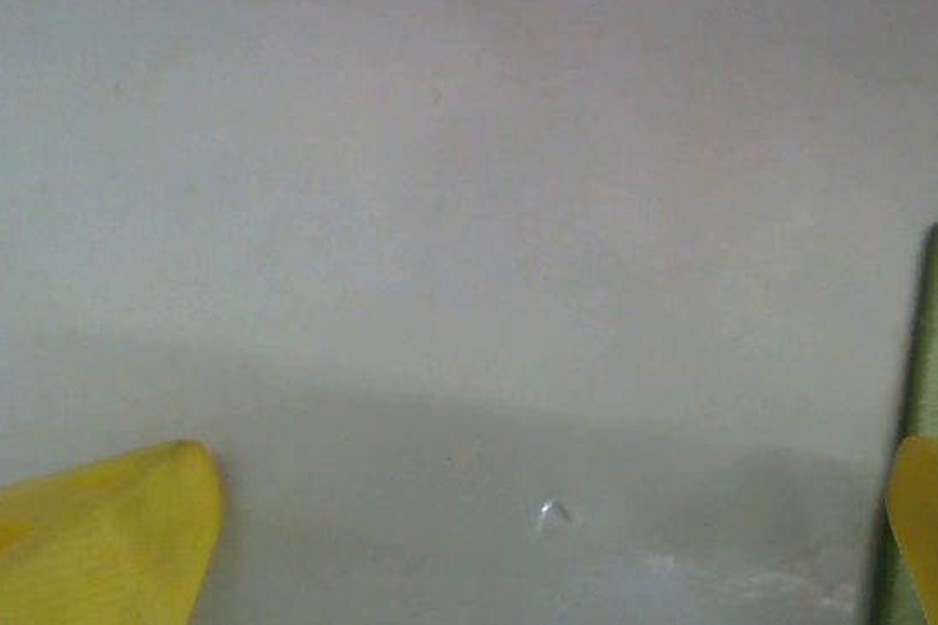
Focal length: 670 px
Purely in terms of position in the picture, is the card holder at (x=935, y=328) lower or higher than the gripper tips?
Higher
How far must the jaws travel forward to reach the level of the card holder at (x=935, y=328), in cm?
Roughly 2.0 centimetres
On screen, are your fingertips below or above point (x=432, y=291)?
Below
